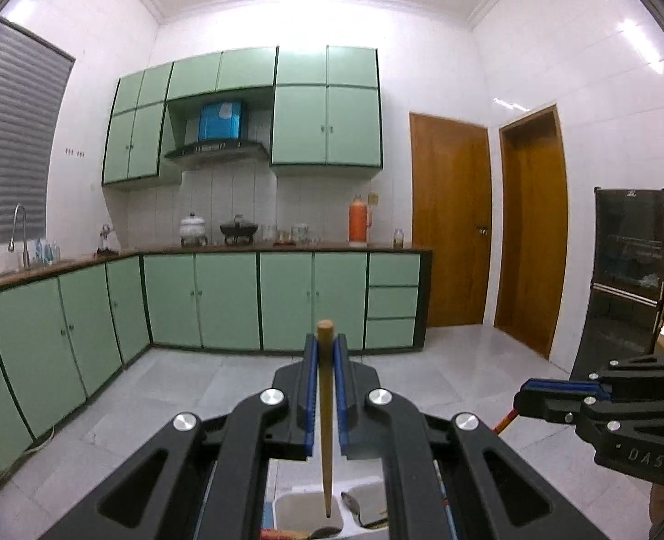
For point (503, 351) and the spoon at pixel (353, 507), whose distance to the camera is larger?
My answer is point (503, 351).
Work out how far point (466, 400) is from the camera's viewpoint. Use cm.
134.3 cm from the camera.
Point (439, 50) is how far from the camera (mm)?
It's 2176 mm away.
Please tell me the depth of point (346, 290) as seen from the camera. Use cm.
Looks like 190.0 cm.
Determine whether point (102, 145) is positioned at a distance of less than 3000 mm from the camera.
Yep.
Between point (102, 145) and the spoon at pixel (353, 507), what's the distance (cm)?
roughly 279.1 cm
